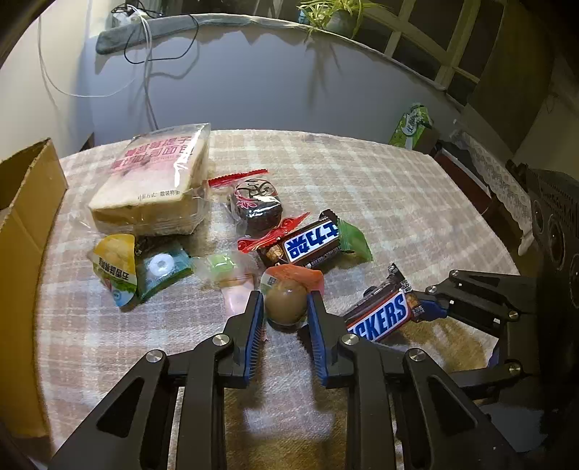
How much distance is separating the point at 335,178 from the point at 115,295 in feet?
0.768

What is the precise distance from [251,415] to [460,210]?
0.399 meters

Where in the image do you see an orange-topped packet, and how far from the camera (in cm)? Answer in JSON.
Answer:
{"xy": [286, 302], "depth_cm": 11.5}

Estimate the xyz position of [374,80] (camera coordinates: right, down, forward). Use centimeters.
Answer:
(31.6, -56.4, 58.8)

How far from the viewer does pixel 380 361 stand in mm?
64

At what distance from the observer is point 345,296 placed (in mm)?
151

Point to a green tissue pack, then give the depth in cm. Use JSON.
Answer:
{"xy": [413, 125], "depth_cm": 68.4}

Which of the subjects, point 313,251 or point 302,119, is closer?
point 313,251

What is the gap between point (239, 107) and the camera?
57.2cm

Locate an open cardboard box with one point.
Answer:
[25, 231]

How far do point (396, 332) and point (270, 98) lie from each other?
676 millimetres

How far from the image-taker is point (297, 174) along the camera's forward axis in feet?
0.747

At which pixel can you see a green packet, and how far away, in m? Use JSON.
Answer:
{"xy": [353, 240], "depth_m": 0.161}

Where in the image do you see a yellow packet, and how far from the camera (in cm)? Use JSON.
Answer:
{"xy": [114, 269], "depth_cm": 10.3}

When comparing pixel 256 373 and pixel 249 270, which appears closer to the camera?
pixel 256 373

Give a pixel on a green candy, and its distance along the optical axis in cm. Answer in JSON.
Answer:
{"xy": [221, 266], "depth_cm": 12.9}

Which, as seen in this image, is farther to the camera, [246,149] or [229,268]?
[246,149]

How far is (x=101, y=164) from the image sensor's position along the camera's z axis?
0.178 m

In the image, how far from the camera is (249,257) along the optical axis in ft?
0.452

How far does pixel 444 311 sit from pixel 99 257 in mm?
218

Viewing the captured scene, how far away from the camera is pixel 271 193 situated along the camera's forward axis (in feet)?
0.512

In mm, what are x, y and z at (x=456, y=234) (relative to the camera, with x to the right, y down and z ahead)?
(234, -9, 238)

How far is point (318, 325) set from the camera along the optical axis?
0.089 metres
